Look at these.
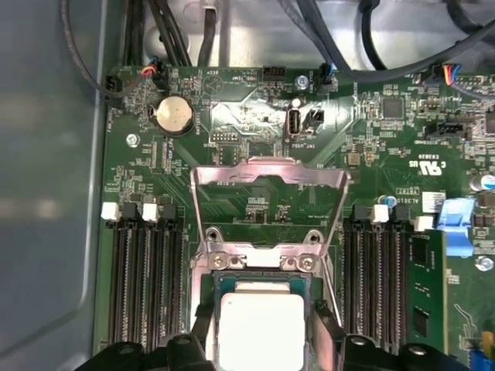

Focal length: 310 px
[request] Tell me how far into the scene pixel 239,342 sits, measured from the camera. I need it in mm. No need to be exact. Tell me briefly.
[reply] Pixel 239,342 sits about 149 mm away.
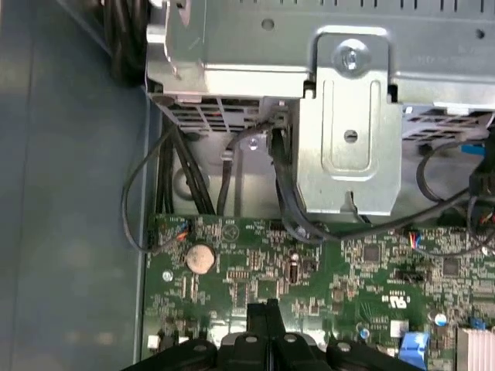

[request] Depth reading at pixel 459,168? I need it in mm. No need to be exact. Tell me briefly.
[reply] Around 236 mm.
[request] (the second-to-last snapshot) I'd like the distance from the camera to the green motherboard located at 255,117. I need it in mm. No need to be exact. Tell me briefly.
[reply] The depth is 173 mm.
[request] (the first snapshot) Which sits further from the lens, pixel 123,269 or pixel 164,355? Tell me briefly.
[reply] Probably pixel 123,269.
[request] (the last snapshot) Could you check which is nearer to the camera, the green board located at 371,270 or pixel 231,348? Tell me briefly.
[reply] Pixel 231,348.
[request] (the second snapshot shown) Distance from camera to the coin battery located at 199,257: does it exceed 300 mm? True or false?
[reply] false
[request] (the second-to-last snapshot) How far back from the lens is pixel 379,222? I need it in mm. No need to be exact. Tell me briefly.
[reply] 155 mm.
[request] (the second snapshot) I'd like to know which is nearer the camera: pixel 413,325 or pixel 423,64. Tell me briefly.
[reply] Pixel 423,64 is nearer the lens.
